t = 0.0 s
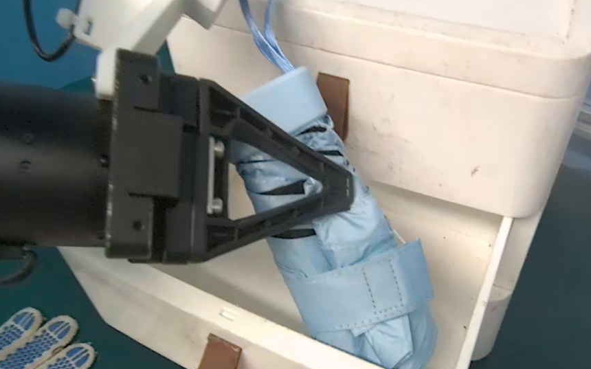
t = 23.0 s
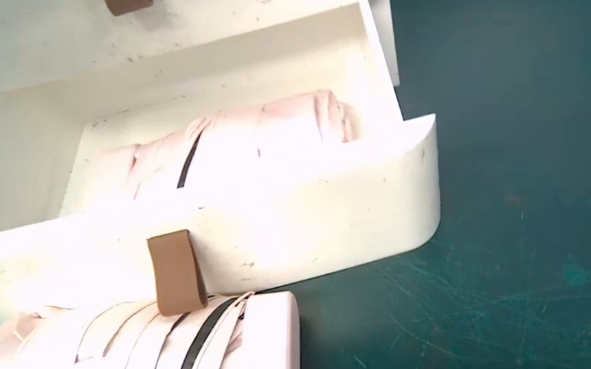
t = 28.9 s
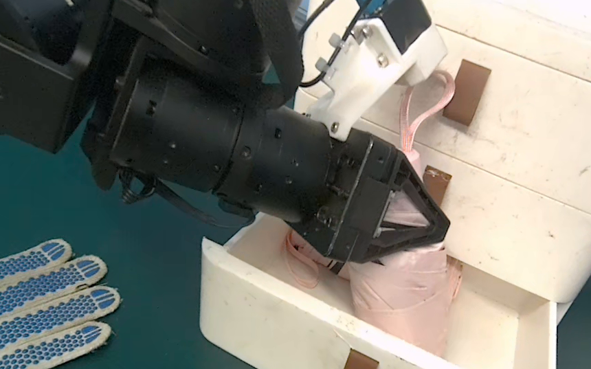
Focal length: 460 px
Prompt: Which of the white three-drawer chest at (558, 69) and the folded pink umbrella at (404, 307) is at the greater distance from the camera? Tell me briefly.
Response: The folded pink umbrella is the farther one.

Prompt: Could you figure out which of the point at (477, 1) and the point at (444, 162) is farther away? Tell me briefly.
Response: The farther one is the point at (444, 162).

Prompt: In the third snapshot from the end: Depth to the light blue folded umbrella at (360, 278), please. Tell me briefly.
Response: About 25.6 cm from the camera.

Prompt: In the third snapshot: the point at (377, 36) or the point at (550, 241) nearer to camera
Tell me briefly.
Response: The closer one is the point at (377, 36).

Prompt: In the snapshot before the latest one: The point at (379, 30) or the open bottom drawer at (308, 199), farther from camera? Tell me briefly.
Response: The point at (379, 30) lies farther out.

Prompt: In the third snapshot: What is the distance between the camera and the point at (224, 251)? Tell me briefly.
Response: Somewhere near 33.7 cm.

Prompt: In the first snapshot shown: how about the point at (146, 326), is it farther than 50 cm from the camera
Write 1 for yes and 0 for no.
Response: 0

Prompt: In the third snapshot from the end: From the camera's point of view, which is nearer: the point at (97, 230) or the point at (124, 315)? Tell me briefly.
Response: the point at (97, 230)

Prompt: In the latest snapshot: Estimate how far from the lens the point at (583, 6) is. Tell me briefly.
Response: Roughly 42.9 cm from the viewpoint.

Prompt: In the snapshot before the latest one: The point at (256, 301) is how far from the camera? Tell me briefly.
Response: About 24.9 cm from the camera.

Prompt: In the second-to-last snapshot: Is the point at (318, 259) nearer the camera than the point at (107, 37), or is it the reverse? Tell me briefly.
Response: That would be the point at (318, 259).

